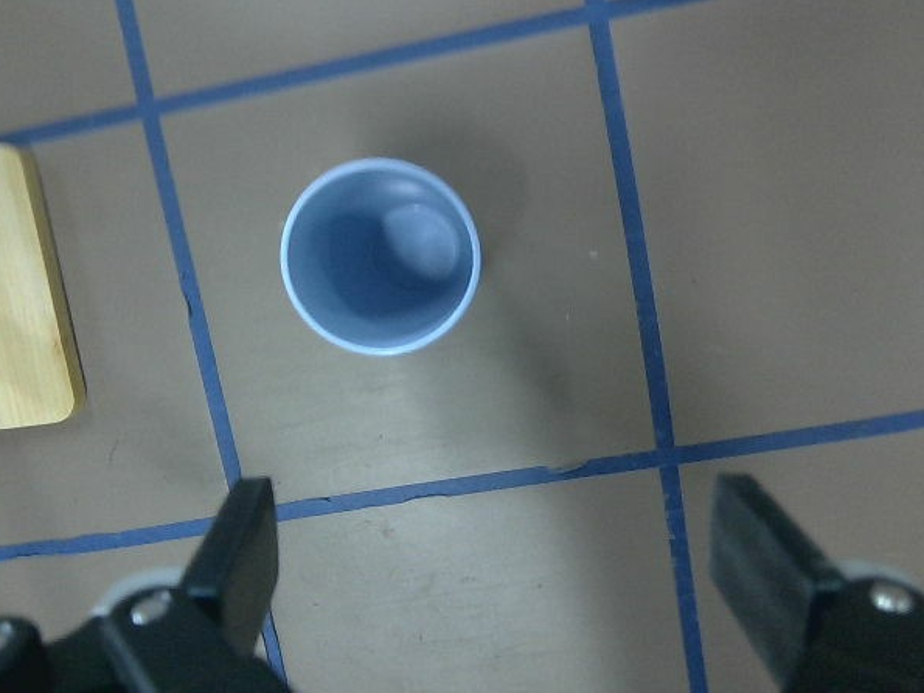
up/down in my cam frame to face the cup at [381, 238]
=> Up
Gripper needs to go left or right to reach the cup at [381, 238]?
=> Left
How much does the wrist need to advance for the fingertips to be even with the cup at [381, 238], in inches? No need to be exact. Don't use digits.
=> Nine inches
